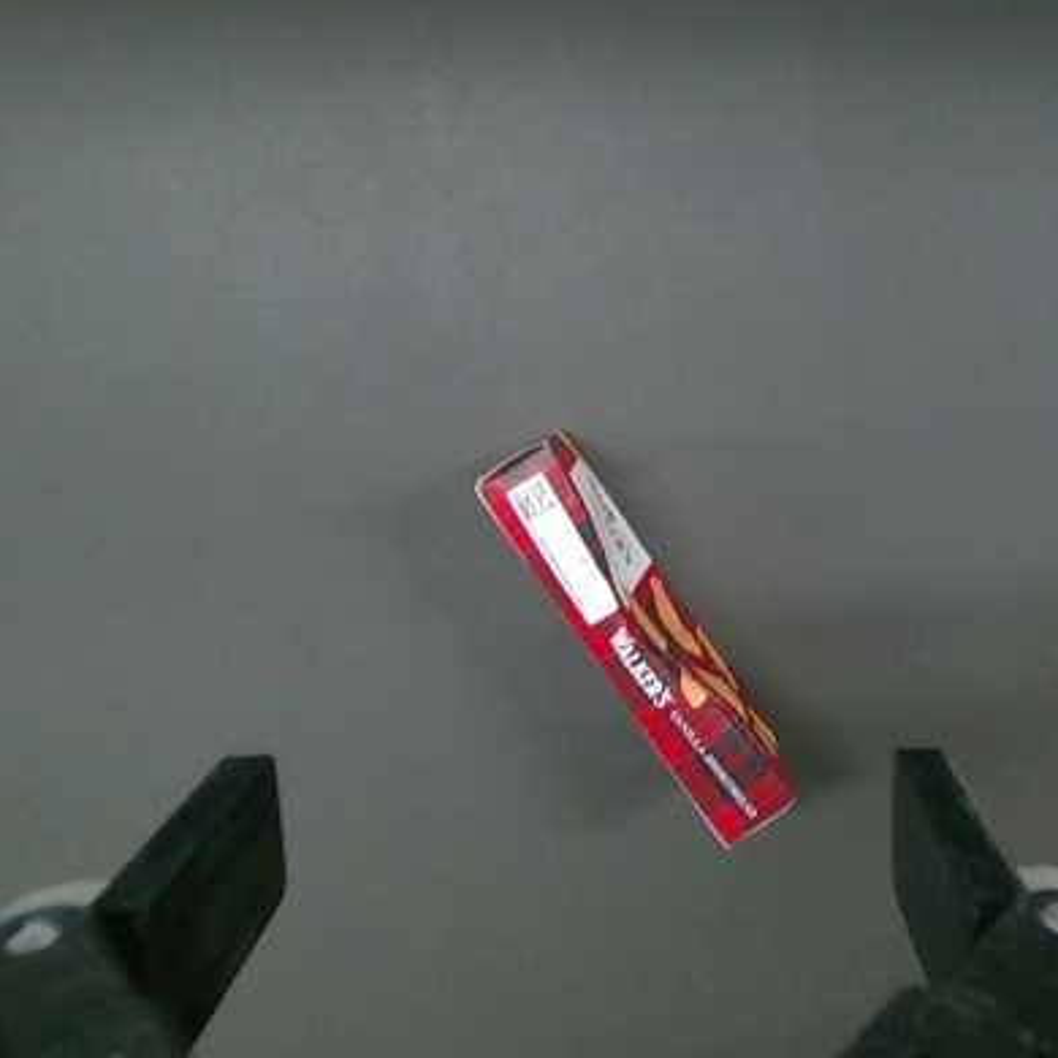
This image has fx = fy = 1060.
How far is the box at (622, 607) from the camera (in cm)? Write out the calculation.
True size ≈ 21.2 cm
Opposite edges: (516, 456), (771, 820)
Size in pixels = sqrt((771 - 516)^2 + (820 - 456)^2) = 444 px
Distance from the camera = focal length * true size / size in pixels = 1060 * 21.2 / 444 = 50.6 cm
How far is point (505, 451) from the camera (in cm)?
59.4
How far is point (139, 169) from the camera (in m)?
0.584
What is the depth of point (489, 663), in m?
0.601
